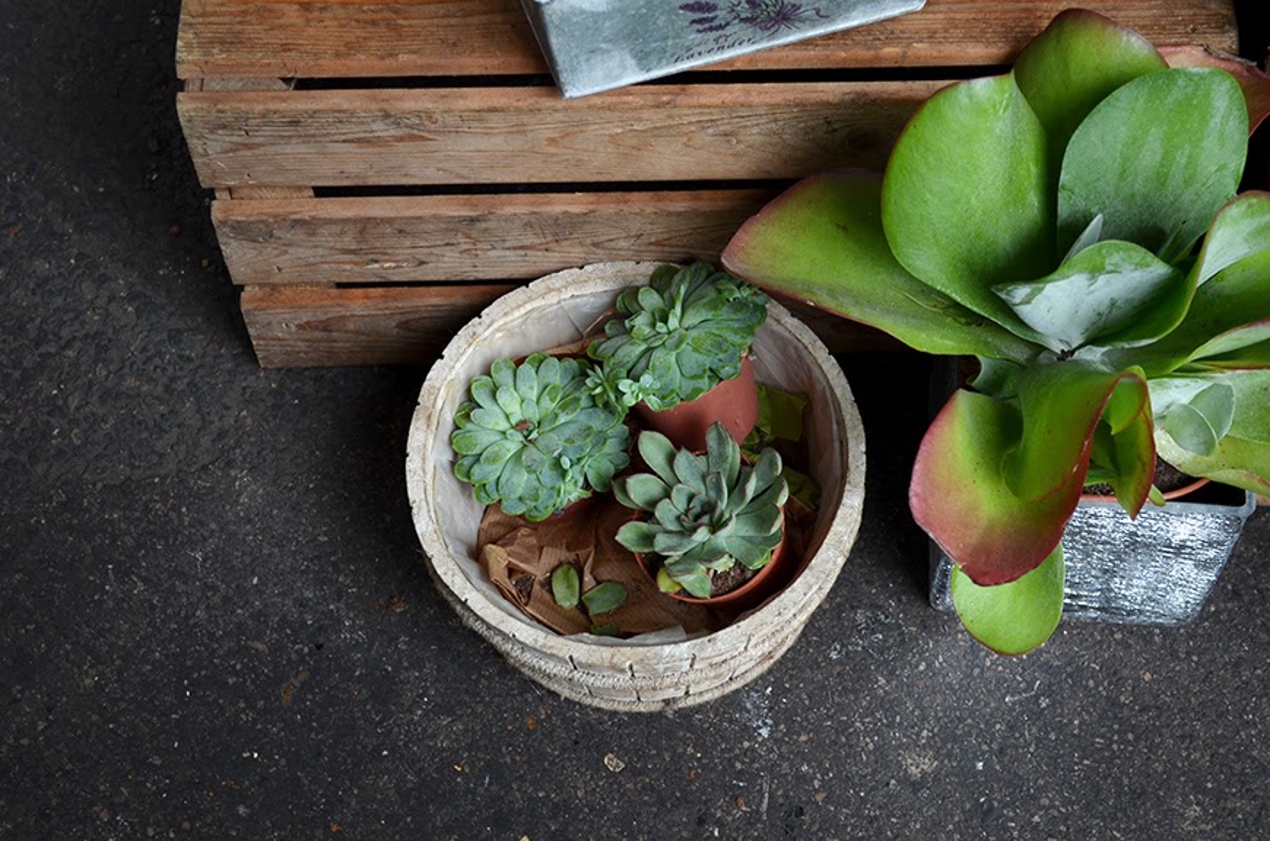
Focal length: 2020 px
Wider than 0.13 meters? I mean the pale wooden basket at <660, 653>. (yes/no)
Yes.
Roughly how long would you say the silver metal planter at <1137, 559> is? Answer in a sentence.
In the real world, the longest dimension of the silver metal planter at <1137, 559> is about 0.20 meters.
Can I get the width of the terracotta pot at <742, 592>? Tell me briefly.
The width of the terracotta pot at <742, 592> is 0.08 meters.
0.078 meters: is the green succulent rosette at <537, 437> wider than that? (yes/no)
Yes.
What's the distance to the pale wooden basket at <660, 653> from the camera position? Answer in a sentence.
Along the camera's viewing axis, the pale wooden basket at <660, 653> is 1.16 meters out.
